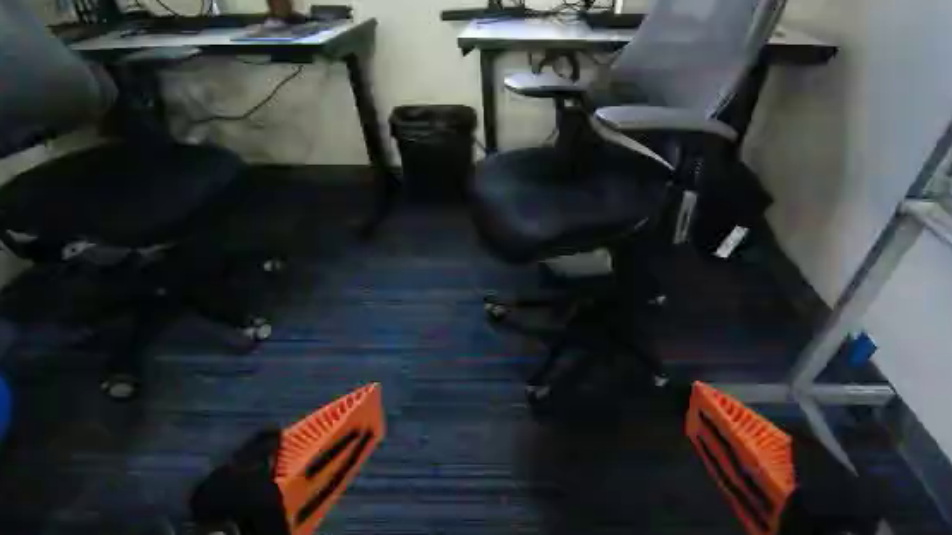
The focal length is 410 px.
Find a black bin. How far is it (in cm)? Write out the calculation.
Pixel: (433, 134)
Opposite edges: (433, 105), (433, 199)
Apparent size = 199 - 105 = 94 px
True size ~ 42.3 cm
Depth = focal length * true size / apparent size = 410 * 42.3 / 94 = 184.5 cm
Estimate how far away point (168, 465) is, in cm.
101.3
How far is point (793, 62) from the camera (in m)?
1.33
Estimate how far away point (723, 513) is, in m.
0.94
